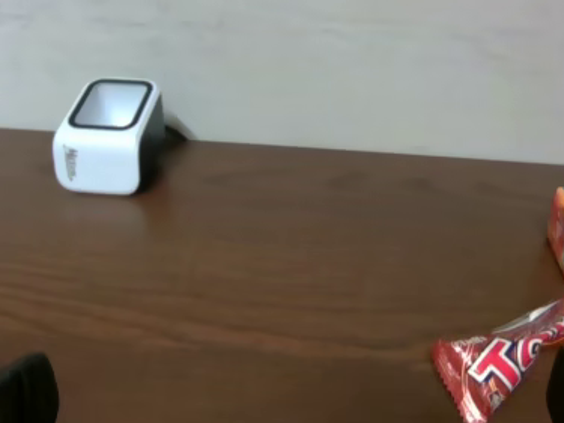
the snack packet seen at (483, 363) left or right of hand ... right
